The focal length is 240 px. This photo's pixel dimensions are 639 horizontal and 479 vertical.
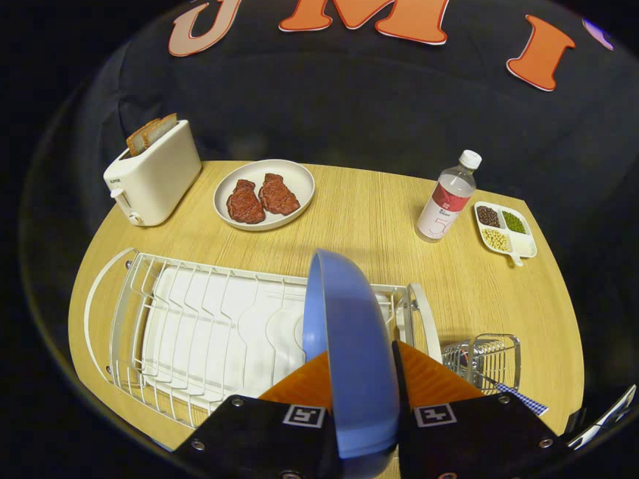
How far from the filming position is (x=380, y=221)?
0.413m

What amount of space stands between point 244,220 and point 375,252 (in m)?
0.225

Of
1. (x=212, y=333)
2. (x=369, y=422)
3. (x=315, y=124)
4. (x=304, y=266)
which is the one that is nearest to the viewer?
(x=369, y=422)

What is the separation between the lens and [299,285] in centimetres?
32.4

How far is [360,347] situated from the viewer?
0.090m

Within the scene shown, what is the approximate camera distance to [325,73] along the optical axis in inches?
14.98

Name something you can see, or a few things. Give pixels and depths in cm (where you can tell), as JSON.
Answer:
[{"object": "toaster", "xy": [153, 171]}, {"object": "white dish rack", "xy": [201, 332], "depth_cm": 28.3}, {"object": "blue plate", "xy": [350, 339], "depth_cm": 9.3}, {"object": "wire basket", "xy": [484, 360]}, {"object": "bottle", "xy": [447, 198], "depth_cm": 29.8}, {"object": "wooden table", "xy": [370, 214], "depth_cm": 42.6}]

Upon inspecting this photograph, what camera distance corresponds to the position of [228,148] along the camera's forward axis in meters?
0.589

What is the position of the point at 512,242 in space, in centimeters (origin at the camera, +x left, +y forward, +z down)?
(-36.9, 35.7, 0.4)

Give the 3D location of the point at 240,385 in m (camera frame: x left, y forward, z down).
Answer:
(0.115, 0.242, 0.209)

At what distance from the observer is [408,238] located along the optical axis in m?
0.389

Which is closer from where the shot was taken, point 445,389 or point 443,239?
point 445,389

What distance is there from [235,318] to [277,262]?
0.114 metres

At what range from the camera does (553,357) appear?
209 millimetres

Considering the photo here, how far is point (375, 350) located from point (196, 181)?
0.557 meters

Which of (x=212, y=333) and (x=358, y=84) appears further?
(x=358, y=84)

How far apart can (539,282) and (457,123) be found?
42.9 centimetres

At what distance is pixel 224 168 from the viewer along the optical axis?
20.63 inches
